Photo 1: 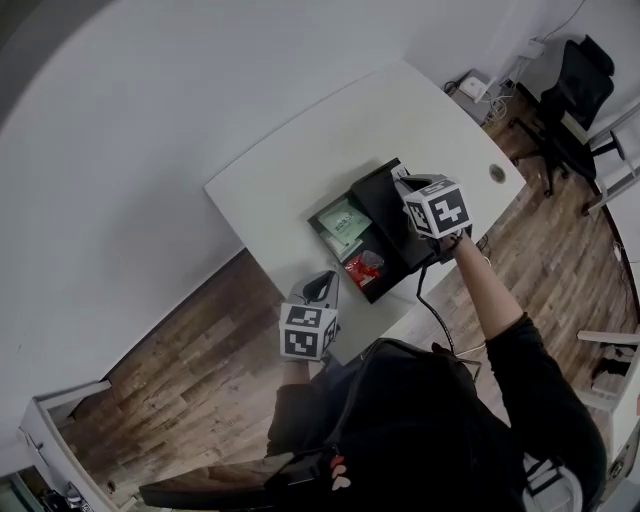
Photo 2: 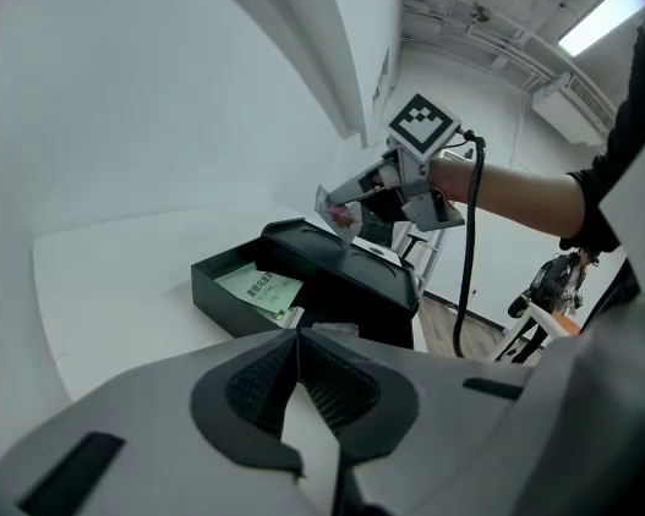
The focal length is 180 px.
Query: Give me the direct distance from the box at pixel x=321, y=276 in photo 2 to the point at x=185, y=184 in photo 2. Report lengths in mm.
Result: Roughly 417 mm in a straight line.
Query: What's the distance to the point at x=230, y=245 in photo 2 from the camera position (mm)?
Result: About 341 mm from the camera.
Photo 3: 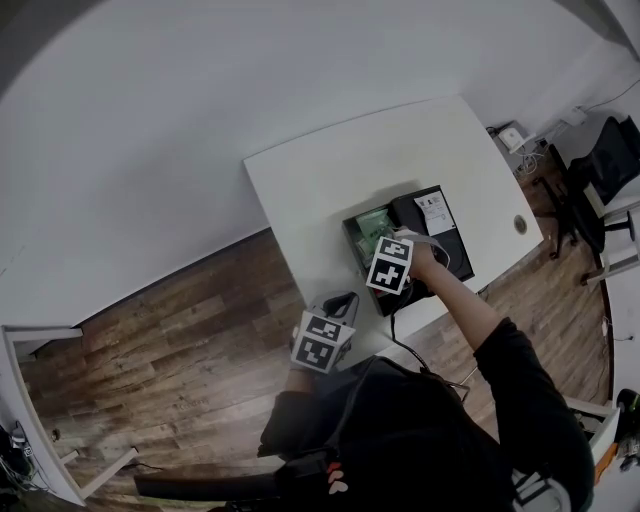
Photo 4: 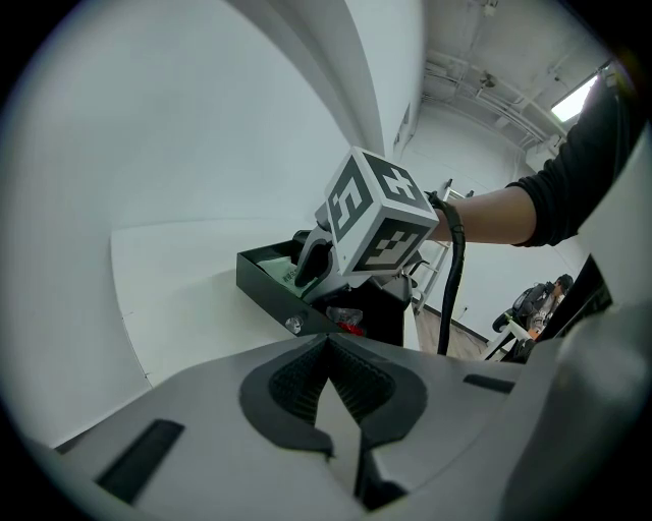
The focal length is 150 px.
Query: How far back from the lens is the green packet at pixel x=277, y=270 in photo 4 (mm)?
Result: Close to 250 mm.
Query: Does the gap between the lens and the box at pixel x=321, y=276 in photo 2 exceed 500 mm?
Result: No
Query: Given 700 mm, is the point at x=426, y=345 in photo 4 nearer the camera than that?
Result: No
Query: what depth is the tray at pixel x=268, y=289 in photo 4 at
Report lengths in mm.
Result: The camera is 183 mm from the tray at pixel x=268, y=289 in photo 4.
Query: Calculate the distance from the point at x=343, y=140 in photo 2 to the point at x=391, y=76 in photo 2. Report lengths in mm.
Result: Somewhere around 1205 mm.
